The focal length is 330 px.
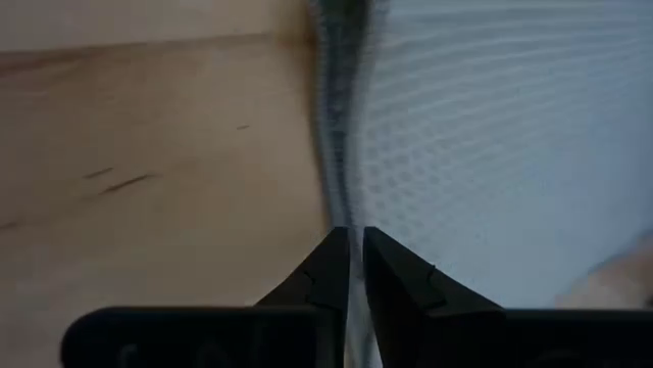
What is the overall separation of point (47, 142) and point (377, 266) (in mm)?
82

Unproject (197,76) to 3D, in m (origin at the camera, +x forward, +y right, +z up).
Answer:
(0.087, -0.035, 0.029)

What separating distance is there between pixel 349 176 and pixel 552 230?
0.18 meters

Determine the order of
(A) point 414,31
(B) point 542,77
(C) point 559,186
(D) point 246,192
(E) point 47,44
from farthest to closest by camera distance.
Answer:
(C) point 559,186
(B) point 542,77
(A) point 414,31
(D) point 246,192
(E) point 47,44

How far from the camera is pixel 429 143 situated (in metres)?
0.14

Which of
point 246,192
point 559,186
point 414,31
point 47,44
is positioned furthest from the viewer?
point 559,186

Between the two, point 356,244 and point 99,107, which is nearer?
point 99,107

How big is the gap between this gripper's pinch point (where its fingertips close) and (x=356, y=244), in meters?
0.02

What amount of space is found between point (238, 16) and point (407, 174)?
0.282ft

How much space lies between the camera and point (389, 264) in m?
0.08

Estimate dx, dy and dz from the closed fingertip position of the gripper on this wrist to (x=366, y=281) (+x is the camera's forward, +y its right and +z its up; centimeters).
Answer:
(-1.3, 0.1, -0.9)

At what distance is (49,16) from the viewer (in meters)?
0.07

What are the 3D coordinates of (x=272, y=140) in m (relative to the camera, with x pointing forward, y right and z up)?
(0.102, -0.017, 0.014)

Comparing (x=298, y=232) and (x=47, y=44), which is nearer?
(x=47, y=44)

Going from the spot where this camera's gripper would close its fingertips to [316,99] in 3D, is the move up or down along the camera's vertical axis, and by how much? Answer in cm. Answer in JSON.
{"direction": "up", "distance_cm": 4.8}

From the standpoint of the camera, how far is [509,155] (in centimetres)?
17.7

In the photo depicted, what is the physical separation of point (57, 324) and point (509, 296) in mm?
228

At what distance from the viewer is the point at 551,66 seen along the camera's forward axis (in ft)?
0.59

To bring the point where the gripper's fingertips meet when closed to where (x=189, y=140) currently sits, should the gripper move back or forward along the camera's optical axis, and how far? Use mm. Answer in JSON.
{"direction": "back", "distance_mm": 20}

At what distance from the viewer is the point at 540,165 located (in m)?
0.20

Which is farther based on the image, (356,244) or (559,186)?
(559,186)

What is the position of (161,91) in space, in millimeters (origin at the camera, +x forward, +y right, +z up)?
(83, -42, 24)

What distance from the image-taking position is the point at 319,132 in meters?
0.11

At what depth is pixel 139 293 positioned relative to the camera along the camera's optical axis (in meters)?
0.09

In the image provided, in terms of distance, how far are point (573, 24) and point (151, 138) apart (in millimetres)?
225

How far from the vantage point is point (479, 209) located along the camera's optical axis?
6.79 inches

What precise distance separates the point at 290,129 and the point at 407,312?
6.5 cm
